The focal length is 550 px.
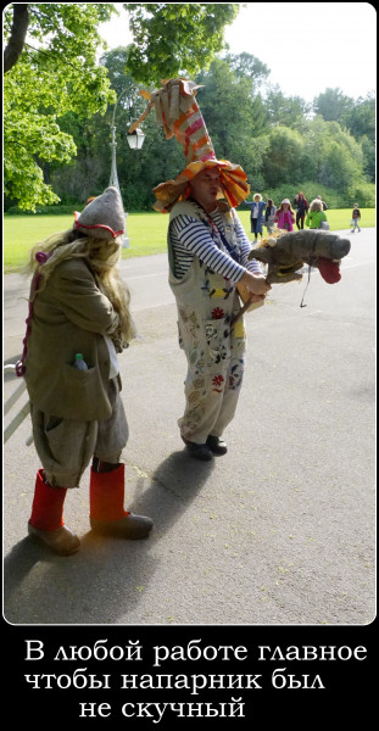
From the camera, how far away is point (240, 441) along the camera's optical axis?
13.9 ft

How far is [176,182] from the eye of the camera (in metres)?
3.43

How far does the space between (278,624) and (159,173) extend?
57.0 meters

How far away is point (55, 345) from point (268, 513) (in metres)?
1.64

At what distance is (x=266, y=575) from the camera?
2.75 m

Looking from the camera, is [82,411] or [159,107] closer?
[82,411]

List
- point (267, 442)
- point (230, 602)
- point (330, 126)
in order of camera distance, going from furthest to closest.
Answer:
1. point (330, 126)
2. point (267, 442)
3. point (230, 602)

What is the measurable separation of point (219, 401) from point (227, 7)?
1215 cm

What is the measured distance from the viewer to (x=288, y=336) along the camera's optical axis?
23.9ft

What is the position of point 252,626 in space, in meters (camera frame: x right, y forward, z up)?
(0.28, 2.42, -1.14)

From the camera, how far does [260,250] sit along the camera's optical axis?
3.27 meters

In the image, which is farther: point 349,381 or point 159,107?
point 349,381

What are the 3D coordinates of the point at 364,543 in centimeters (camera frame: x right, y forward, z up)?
(96, 303, -98)

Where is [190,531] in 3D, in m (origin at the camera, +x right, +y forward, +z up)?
(0.01, 3.10, -0.93)

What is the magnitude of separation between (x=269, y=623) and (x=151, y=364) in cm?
388

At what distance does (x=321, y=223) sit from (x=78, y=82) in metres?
6.83

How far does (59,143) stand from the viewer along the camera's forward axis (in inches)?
511

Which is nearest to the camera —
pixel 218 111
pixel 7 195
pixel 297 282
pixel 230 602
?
pixel 230 602

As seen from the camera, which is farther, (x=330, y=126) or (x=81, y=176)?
(x=330, y=126)

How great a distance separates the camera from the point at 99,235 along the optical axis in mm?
2533

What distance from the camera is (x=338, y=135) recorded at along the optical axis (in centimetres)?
6038

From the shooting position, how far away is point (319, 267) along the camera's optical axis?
3.08m

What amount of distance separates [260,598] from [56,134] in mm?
12990
